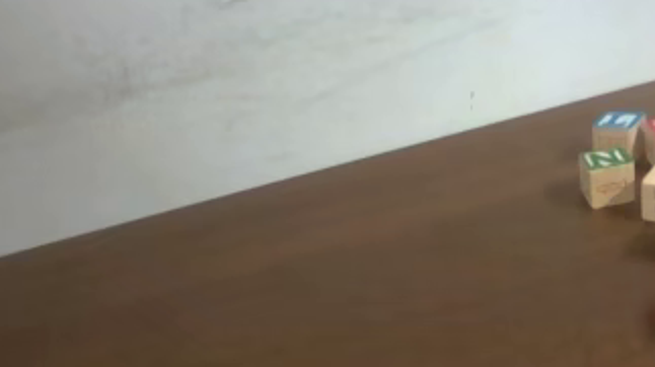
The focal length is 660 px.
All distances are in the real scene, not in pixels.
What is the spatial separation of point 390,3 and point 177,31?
0.183 m

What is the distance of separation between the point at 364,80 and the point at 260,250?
0.187 m

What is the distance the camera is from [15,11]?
22.10 inches

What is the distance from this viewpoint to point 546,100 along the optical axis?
0.621 meters

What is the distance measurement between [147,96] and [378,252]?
263mm

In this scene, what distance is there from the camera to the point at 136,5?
566 millimetres

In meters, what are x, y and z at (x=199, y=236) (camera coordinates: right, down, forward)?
(-0.111, 0.047, 0.577)

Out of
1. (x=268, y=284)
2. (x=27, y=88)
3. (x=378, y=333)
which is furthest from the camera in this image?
(x=27, y=88)

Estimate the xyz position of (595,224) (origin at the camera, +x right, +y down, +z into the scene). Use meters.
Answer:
(0.180, 0.027, 0.434)

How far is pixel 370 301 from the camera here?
42.2 centimetres

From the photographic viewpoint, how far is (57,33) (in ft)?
1.871

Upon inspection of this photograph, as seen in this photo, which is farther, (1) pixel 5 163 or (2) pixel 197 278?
(1) pixel 5 163

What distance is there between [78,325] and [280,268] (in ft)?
0.522

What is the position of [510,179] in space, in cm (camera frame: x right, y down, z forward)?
(14.5, -0.3, 52.1)

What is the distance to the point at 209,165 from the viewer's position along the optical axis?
0.626 metres

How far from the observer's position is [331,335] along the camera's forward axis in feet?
1.311

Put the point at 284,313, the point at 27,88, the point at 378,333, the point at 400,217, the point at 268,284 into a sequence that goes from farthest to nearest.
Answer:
the point at 27,88, the point at 400,217, the point at 268,284, the point at 284,313, the point at 378,333

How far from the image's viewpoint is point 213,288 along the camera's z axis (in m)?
0.488

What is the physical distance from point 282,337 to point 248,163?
9.77 inches

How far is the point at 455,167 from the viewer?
566 millimetres

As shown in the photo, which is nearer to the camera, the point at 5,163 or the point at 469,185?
the point at 469,185

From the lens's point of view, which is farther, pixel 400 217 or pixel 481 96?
pixel 481 96

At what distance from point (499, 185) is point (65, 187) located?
0.395 metres
